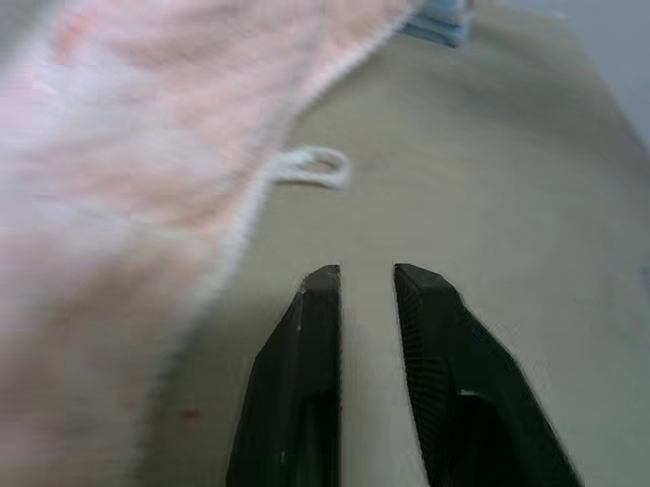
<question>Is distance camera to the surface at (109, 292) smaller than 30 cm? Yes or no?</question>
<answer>Yes.</answer>
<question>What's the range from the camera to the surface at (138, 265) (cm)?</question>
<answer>~13 cm.</answer>
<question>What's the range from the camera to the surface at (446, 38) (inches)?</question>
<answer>~14 in.</answer>
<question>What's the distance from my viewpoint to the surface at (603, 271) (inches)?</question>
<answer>~7 in.</answer>
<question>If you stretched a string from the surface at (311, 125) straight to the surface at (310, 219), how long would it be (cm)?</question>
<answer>~7 cm.</answer>
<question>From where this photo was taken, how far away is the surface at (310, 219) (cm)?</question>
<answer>~17 cm.</answer>
